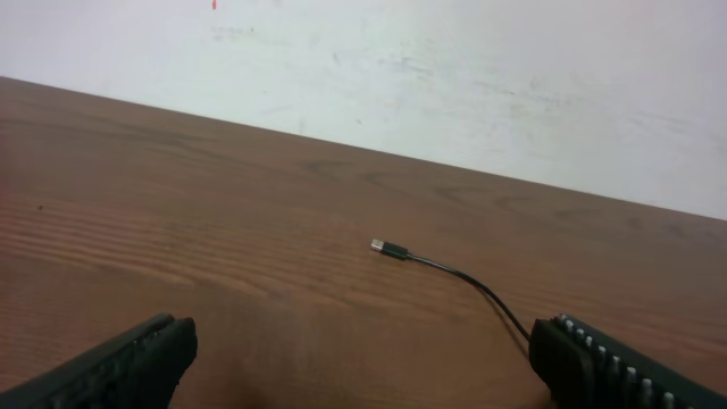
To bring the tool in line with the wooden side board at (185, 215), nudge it left.
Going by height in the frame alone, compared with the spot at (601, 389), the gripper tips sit higher.
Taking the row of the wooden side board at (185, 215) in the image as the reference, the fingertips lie below it.
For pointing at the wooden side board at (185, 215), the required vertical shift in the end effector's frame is down.
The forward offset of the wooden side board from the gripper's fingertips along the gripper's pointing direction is 263 mm.
